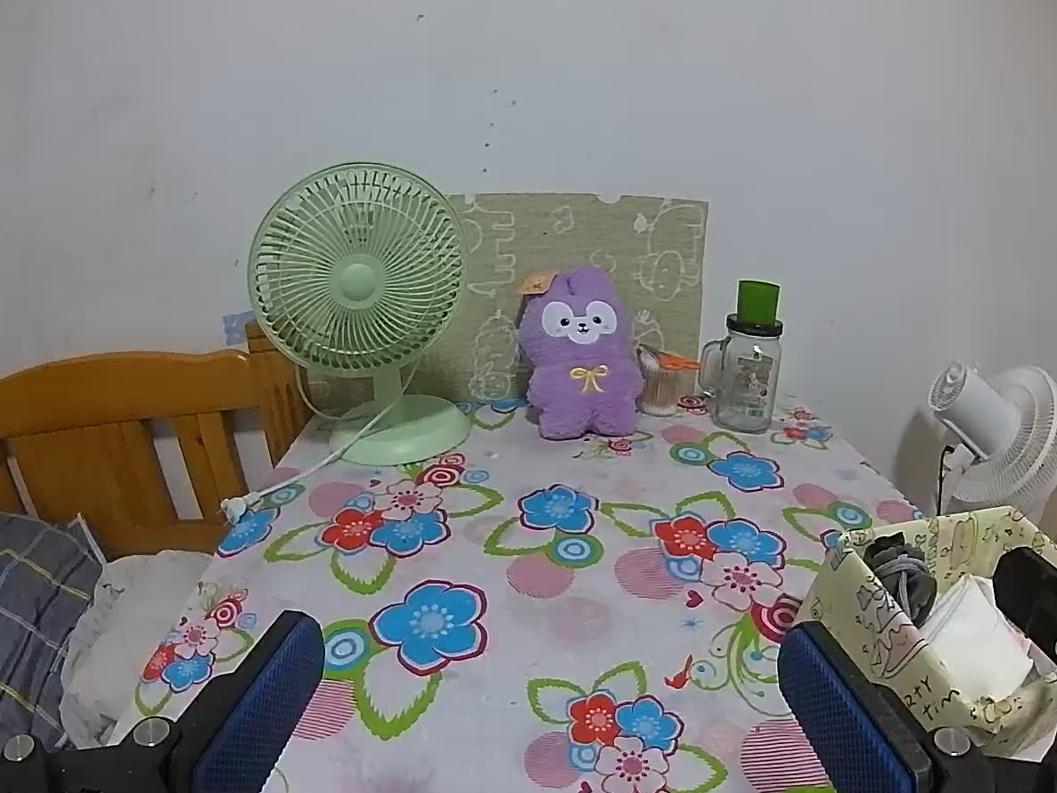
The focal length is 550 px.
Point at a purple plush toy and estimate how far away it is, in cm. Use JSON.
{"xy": [574, 333], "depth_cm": 63.8}
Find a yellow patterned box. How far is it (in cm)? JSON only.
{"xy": [846, 599], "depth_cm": 28.0}
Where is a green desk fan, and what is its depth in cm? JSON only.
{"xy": [356, 257], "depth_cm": 45.1}
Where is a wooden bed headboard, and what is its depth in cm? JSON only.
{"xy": [84, 397], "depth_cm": 64.4}
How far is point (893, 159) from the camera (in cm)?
64.3
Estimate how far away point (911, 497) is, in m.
0.935
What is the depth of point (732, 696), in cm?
31.4
